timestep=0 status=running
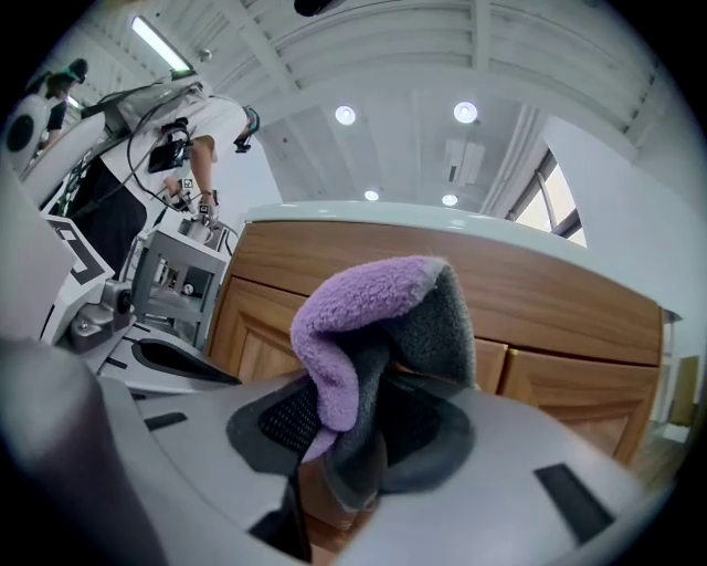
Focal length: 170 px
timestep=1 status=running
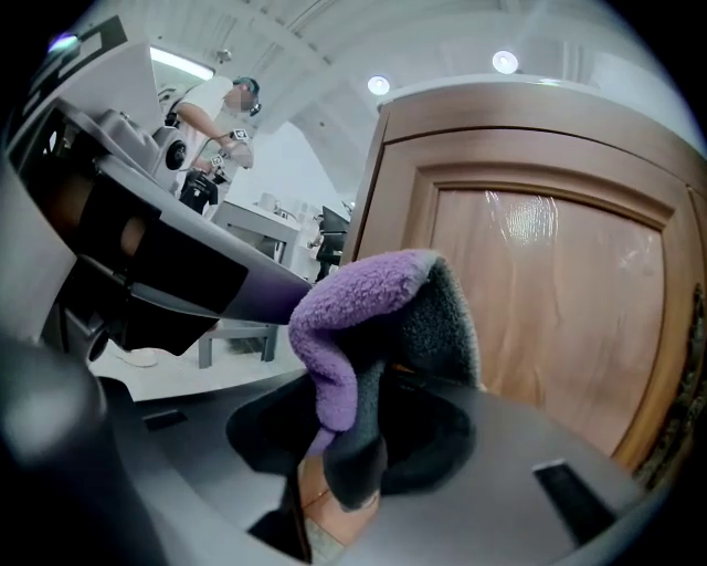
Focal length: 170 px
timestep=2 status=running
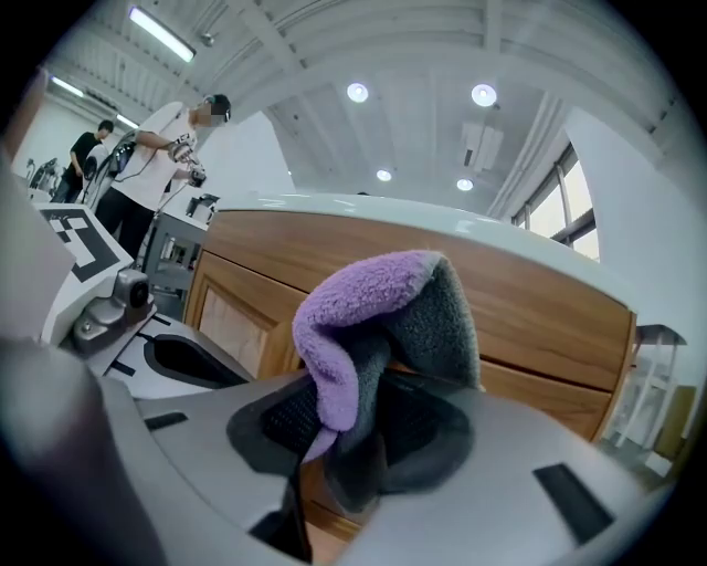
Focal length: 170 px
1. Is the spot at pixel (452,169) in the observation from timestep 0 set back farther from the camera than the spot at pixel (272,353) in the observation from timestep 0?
yes
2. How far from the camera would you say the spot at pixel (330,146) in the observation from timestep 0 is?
The depth is 4.00 m.
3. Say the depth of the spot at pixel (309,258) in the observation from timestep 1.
It's about 3.78 m away.
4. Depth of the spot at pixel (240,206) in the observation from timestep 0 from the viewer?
Looks like 2.84 m.
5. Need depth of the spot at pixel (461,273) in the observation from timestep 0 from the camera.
Depth: 0.10 m.
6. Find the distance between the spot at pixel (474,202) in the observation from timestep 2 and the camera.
About 4.40 m from the camera.
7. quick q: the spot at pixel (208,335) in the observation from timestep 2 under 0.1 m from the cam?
no
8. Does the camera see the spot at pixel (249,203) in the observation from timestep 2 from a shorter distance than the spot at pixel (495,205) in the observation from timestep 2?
yes
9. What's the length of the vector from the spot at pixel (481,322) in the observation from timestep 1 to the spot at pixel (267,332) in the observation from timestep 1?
I'd say 0.97 m.
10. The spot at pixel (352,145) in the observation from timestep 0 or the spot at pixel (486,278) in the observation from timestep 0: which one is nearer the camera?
The spot at pixel (486,278) in the observation from timestep 0 is nearer the lens.
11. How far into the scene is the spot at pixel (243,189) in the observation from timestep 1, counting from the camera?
Maybe 2.16 m.
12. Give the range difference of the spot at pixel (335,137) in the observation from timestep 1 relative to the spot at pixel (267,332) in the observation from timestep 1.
Around 3.09 m deeper.
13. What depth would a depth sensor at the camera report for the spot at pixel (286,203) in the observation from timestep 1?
It's roughly 3.06 m from the lens.
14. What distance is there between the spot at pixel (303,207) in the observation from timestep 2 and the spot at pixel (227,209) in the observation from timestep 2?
Looks like 0.18 m.
